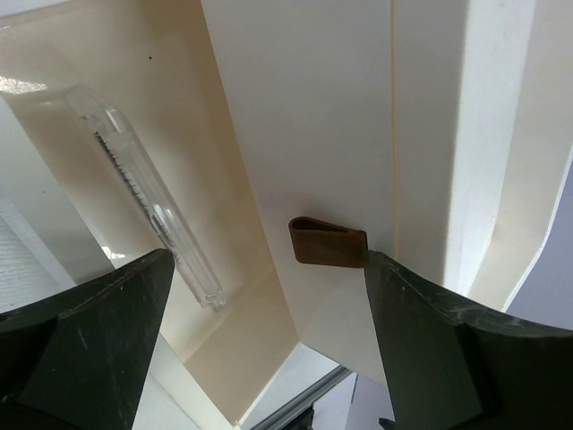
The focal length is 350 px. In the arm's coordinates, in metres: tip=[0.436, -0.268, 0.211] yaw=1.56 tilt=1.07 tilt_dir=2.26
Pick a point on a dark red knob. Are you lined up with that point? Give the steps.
Dark red knob: pixel (328, 242)
Where the gripper would land if lowered straight down: (134, 218)
Offset right in the image ≈ 0.022 m
Offset up in the image ≈ 0.004 m
Image right, in the arm's axes = (cos(yaw), sin(yaw)) = (cos(1.56), sin(1.56)) = (0.011, 1.000)
Image up, in the arm's axes = (-sin(yaw), cos(yaw)) = (-1.000, 0.011)
Move = offset right · image right + offset up · image up = 0.022 · (0.011, 1.000) + 0.004 · (-1.000, 0.011) = (-0.004, 0.022) m
Target = tip + move = (0.436, -0.268) + (-0.004, 0.022) = (0.432, -0.246) m
Distance to move = √((-0.004)² + 0.022²) = 0.022 m
Lined up (within 0.02 m)? 0.022 ≥ 0.02, so no
